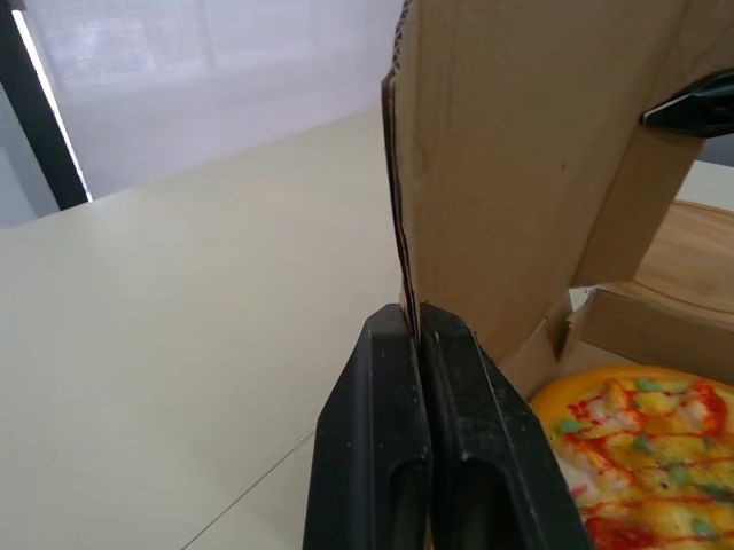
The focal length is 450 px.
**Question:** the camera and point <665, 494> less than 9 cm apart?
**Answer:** no

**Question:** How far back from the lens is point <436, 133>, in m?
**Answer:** 0.087 m

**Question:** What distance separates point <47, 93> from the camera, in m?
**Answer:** 0.607 m

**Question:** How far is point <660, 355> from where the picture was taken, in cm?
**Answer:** 27.6 cm

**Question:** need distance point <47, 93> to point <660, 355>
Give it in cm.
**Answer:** 76.0 cm

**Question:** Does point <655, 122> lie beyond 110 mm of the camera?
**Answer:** yes

